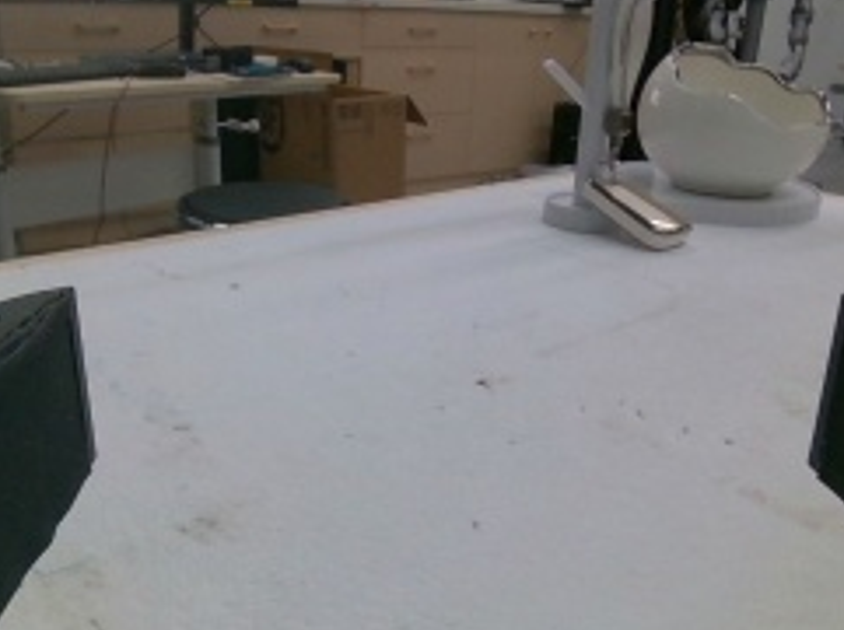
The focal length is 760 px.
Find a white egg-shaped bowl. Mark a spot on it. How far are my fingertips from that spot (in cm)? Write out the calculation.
Where the fingertips would meet: pixel (439, 330), depth ≈ 11.4 cm
White egg-shaped bowl: pixel (733, 127), depth ≈ 52.8 cm
Forward = object depth - fingertip depth = 52.8 - 11.4 = 41.4 cm
Right of the fingertips ≈ 24.0 cm
Down from the fingertips ≈ -11.4 cm
Distance = sqrt(forward^2 + right^2 + down^2) = sqrt(41.4^2 + 24.0^2 + (-11.4)^2) = 49.2 cm
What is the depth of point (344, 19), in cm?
281.7
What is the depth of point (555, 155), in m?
3.576
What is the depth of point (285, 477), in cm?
23.2
